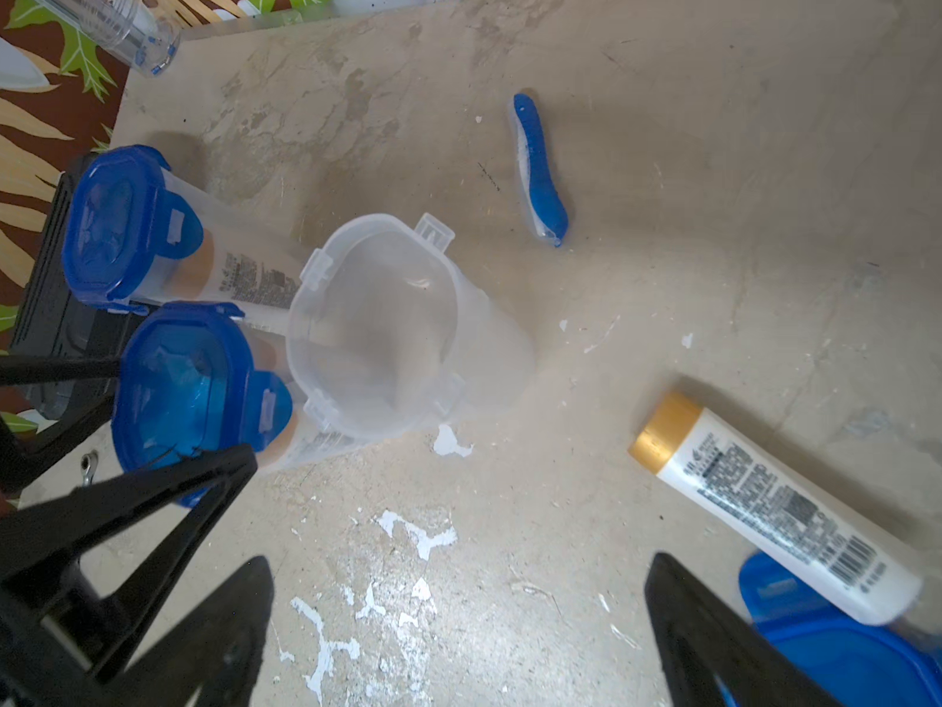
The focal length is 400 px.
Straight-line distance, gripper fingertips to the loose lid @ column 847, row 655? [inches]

~8.8 in

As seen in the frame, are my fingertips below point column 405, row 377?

yes

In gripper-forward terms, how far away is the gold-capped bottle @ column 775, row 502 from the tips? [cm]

~7.8 cm

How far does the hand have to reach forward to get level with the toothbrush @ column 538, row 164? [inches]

~9.1 in

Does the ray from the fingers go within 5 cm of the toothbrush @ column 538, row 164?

no

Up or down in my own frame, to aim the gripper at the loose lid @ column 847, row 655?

down

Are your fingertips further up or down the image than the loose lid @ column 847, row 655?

up

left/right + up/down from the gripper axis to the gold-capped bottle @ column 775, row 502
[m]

right by 0.151 m and down by 0.056 m

